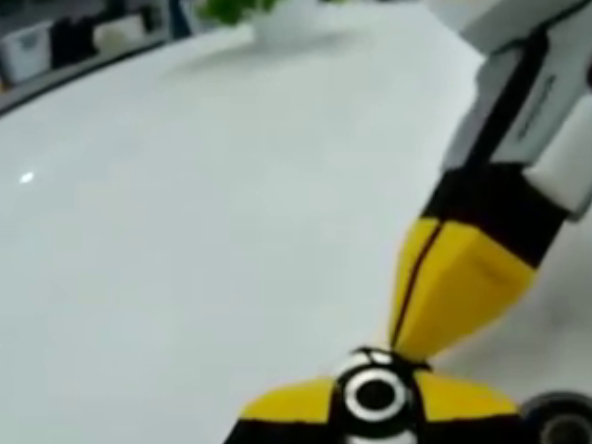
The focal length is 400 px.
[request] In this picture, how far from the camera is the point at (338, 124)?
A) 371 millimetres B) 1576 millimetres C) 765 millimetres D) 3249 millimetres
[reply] A
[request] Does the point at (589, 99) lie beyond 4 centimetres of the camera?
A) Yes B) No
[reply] A
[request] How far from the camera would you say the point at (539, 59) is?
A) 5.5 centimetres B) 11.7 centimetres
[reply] B
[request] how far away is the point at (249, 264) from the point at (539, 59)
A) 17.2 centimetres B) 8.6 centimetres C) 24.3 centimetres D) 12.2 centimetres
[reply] A
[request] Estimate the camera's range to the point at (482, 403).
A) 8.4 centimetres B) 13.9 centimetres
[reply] A
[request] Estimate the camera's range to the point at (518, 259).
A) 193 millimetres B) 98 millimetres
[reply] B
